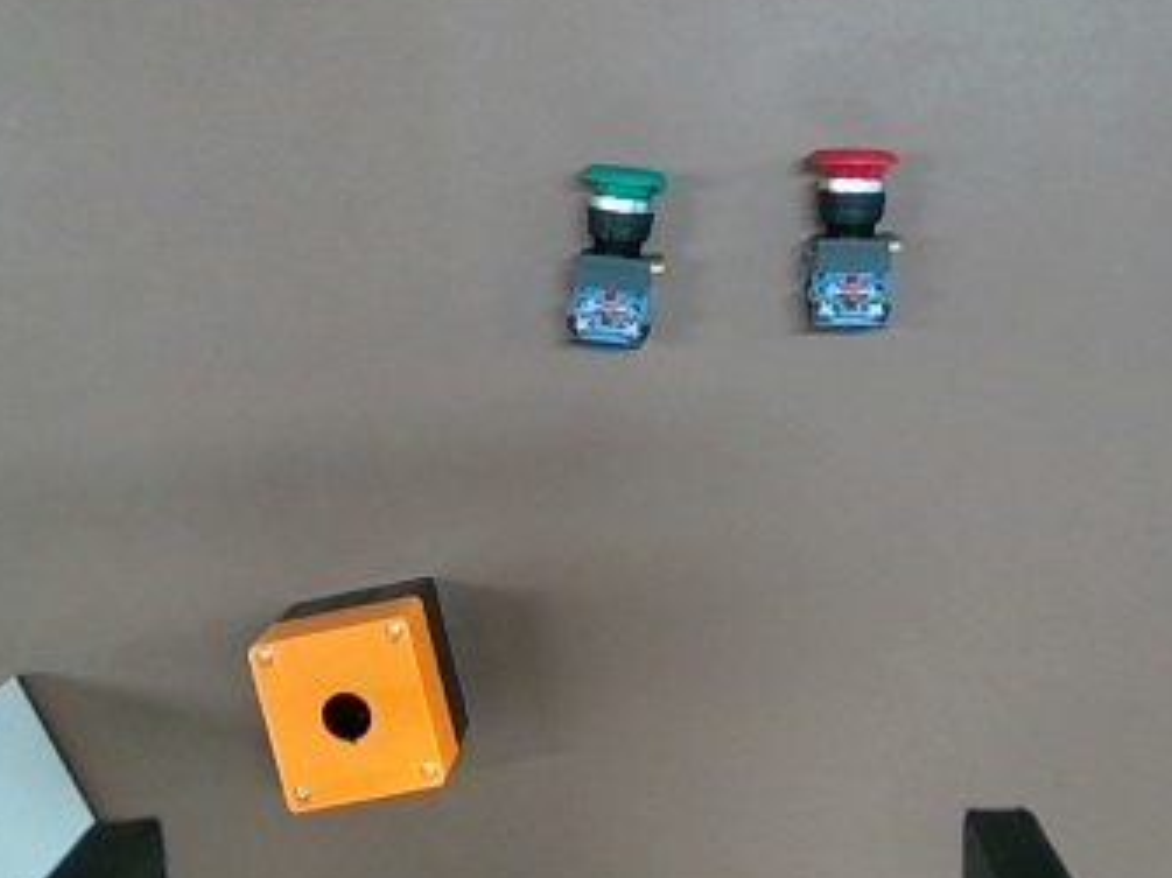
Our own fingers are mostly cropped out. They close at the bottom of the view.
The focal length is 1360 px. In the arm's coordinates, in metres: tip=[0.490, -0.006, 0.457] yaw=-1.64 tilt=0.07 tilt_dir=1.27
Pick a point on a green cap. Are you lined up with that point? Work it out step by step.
Green cap: at (613, 180)
Going straight down, the gripper lands at: (687, 371)
Offset right in the image ≈ -0.030 m
Offset up in the image ≈ 0.087 m
Image right, in the arm's axes = (cos(yaw), sin(yaw)) = (cos(-1.64), sin(-1.64)) = (-0.069, -0.998)
Image up, in the arm's axes = (-sin(yaw), cos(yaw)) = (0.998, -0.069)
Move = offset right * image right + offset up * image up = -0.030 * (-0.069, -0.998) + 0.087 * (0.998, -0.069) = (0.089, 0.024) m
Goal = tip + move = (0.490, -0.006) + (0.089, 0.024) = (0.579, 0.018) m
Distance to move = sqrt(0.089^2 + 0.024^2) = 0.092 m
Lined up (within 0.02 m)? 0.092 >= 0.02, so no
